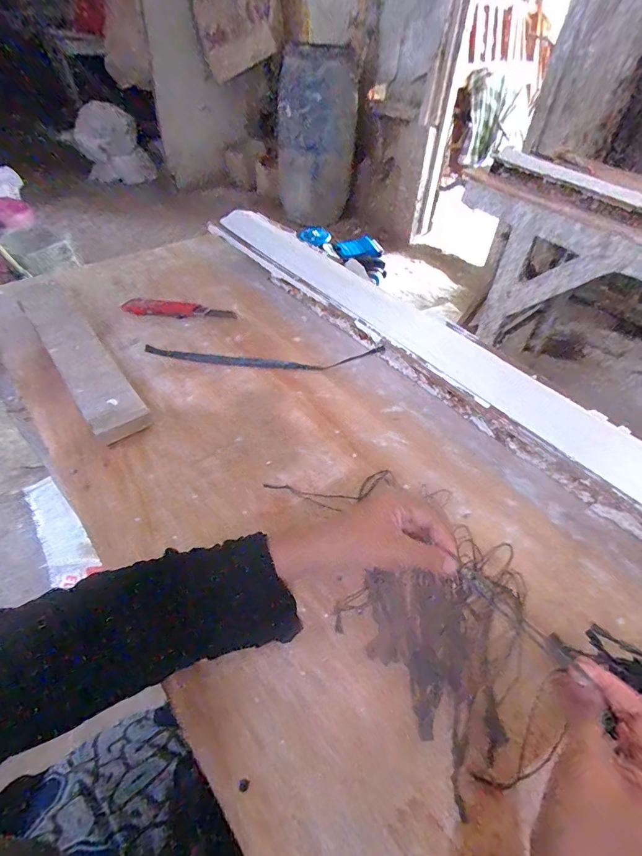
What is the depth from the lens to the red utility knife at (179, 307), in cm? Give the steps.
Opposite edges: (121, 306), (236, 314)
True span parallel to the image plane ≈ 19.0 cm
Span in the image = sqrt((236 - 121)^2 + (314 - 306)^2) = 115 px
Focal length ≈ 420 px
Distance from the camera = focal length * true span / span in the image = 420 * 19.0 / 115 = 69.4 cm
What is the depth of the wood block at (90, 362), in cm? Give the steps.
Opposite edges: (25, 280), (131, 435)
True span parallel to the image plane ≈ 26.7 cm
Span in the image = sqrt((131 - 25)^2 + (435 - 280)^2) = 188 px
Distance from the camera = focal length * true span / span in the image = 420 * 26.7 / 188 = 59.6 cm
